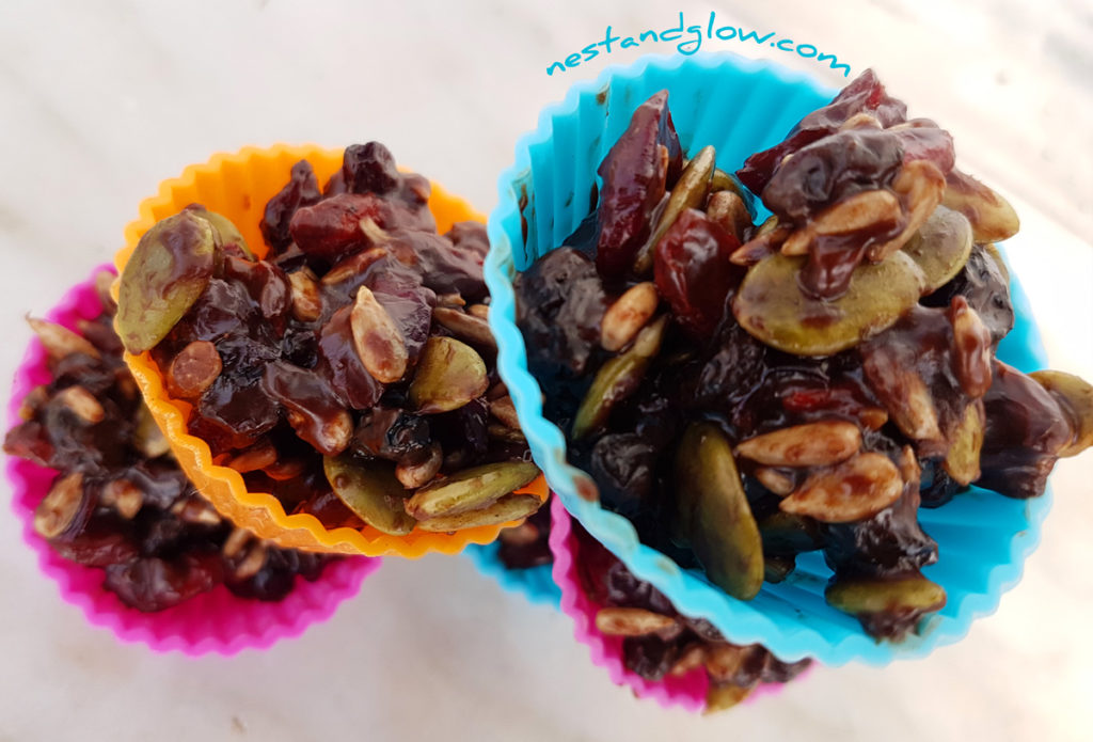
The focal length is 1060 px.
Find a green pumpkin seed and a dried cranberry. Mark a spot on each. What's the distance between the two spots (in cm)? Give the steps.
Green pumpkin seed: pixel (822, 317), depth ≈ 7.1 cm
Dried cranberry: pixel (635, 183), depth ≈ 7.6 cm
Offset across the image ≈ 1.6 cm
Depth offset = 7.6 − 7.1 = 0.5 cm
Distance = √(offset across the image² + depth offset²) = √(1.6² + 0.5²) = 1.7 cm
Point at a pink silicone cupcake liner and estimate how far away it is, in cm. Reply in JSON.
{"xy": [196, 612], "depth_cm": 11.7}
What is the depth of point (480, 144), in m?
0.150
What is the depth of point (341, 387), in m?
0.086
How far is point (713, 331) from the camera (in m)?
0.076
